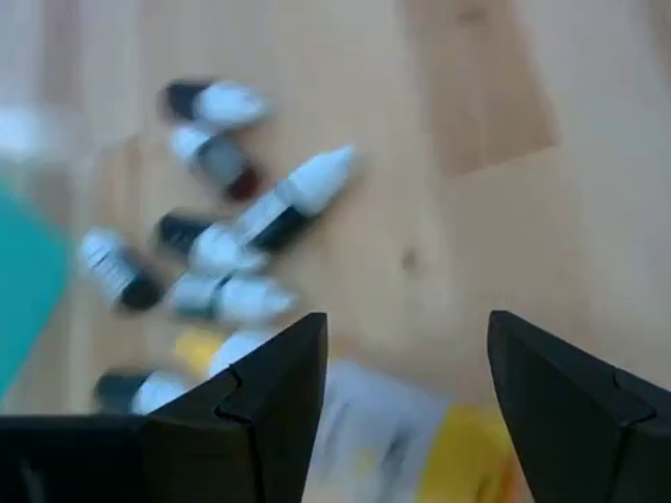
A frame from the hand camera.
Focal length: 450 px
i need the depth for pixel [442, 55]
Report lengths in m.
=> 0.166 metres
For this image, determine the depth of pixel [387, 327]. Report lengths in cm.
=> 15.4 centimetres
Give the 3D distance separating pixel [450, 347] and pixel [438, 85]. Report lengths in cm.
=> 9.4 centimetres
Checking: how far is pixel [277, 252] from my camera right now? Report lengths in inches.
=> 6.7 inches
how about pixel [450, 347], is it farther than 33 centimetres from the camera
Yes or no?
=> no
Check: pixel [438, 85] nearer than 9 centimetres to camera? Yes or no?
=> no
